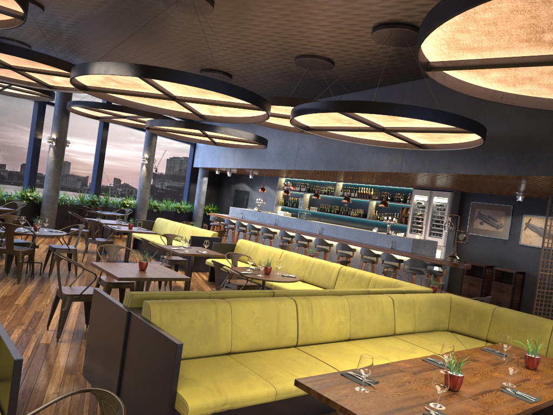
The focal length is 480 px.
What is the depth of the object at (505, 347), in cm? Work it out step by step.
Edge pixels: (509, 335), (501, 359)
Actual size ≈ 20.9 cm
Size in pixels = √((509 - 501)² + (359 - 335)²) = 25 px
Depth = focal length · actual size / size in pixels = 480 · 20.9 / 25 = 401.3 cm
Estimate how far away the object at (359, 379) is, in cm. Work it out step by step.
Edge pixels: (341, 372), (375, 386)
Actual size ≈ 23.4 cm
Size in pixels = √((375 - 341)² + (386 - 372)²) = 37 px
Depth = focal length · actual size / size in pixels = 480 · 23.4 / 37 = 303.6 cm
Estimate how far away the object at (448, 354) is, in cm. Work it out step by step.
Edge pixels: (454, 346), (445, 368)
Actual size ≈ 17.7 cm
Size in pixels = √((454 - 445)² + (368 - 346)²) = 24 px
Depth = focal length · actual size / size in pixels = 480 · 17.7 / 24 = 354.0 cm
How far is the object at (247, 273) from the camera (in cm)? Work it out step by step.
Edge pixels: (239, 272), (257, 273)
Actual size ≈ 24.1 cm
Size in pixels = √((257 - 239)² + (273 - 272)²) = 18 px
Depth = focal length · actual size / size in pixels = 480 · 24.1 / 18 = 642.7 cm
